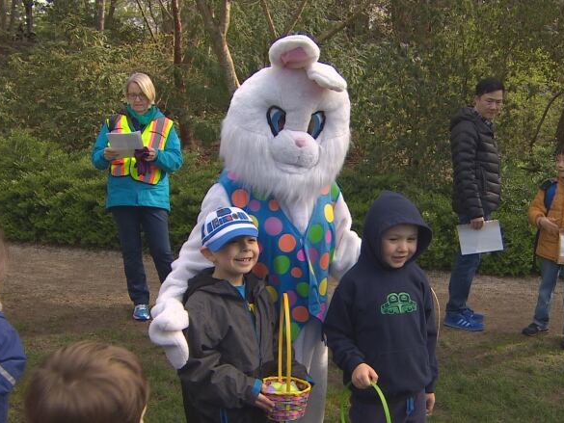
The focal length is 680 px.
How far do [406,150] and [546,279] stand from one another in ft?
9.89

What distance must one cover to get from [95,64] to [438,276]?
20.3ft

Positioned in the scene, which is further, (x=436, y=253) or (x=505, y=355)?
(x=436, y=253)

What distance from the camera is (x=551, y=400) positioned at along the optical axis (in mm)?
4042

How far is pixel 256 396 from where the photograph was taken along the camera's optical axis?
2317 millimetres

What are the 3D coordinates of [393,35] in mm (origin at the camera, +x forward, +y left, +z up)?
(7530, -1242, 1959)

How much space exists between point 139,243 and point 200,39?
6.18 metres

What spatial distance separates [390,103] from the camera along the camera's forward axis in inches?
294

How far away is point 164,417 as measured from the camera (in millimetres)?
3710

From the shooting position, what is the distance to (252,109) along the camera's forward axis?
2800 mm

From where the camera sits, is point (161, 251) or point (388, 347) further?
point (161, 251)

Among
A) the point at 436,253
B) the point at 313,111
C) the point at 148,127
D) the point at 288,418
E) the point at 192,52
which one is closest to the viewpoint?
the point at 288,418

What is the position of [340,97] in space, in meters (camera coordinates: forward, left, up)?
(2.92, -0.25, 0.49)

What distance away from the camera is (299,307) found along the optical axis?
2830 millimetres

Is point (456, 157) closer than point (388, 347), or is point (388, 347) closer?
point (388, 347)

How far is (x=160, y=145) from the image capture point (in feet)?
15.3

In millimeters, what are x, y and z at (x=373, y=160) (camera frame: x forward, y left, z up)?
(7750, -1046, 584)

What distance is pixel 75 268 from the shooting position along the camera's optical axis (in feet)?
22.1

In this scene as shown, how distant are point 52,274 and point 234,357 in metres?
4.58

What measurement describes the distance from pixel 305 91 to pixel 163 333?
1.15m

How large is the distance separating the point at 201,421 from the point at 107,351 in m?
1.09

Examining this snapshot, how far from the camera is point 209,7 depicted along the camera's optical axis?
27.2 ft

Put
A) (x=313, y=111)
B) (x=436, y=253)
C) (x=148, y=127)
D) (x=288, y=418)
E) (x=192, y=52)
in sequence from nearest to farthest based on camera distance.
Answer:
1. (x=288, y=418)
2. (x=313, y=111)
3. (x=148, y=127)
4. (x=436, y=253)
5. (x=192, y=52)
